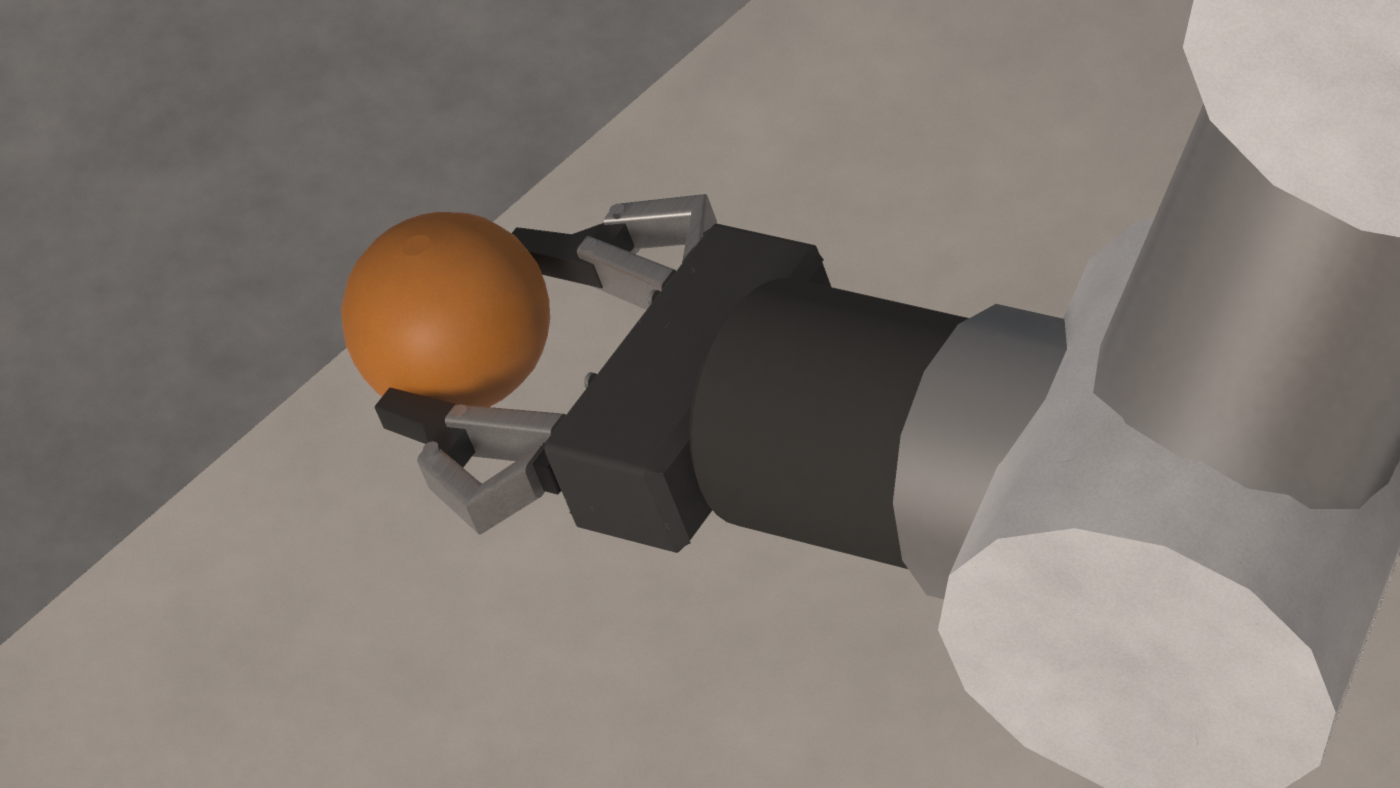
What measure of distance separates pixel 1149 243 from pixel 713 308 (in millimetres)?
175

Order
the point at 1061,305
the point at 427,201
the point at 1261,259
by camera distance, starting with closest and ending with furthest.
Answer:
the point at 1261,259 → the point at 1061,305 → the point at 427,201

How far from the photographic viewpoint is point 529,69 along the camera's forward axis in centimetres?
342.8

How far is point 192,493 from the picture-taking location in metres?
1.989

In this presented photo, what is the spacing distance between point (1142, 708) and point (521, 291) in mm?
242

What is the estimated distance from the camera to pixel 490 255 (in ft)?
5.271

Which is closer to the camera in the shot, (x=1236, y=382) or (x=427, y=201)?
(x=1236, y=382)

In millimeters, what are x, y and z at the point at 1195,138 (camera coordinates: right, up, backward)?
(124, 64, -1418)

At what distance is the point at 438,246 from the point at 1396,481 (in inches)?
11.59

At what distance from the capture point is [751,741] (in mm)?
1878

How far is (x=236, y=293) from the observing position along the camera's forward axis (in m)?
3.332

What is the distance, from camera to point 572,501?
156.9cm

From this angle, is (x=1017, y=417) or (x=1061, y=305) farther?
(x=1061, y=305)

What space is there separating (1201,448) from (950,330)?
111 mm

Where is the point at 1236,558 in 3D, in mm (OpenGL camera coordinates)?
(134, -41, -1421)

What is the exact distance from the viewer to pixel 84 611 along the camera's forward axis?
77.07 inches

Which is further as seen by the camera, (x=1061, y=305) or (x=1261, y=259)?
(x=1061, y=305)

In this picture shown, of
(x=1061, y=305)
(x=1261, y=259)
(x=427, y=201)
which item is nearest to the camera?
(x=1261, y=259)

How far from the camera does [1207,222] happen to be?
140.5cm

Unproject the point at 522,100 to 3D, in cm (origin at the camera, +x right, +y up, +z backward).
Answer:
(-10.6, 17.6, -341.0)

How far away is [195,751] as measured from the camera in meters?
1.908

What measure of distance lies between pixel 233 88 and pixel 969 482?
2.008 m
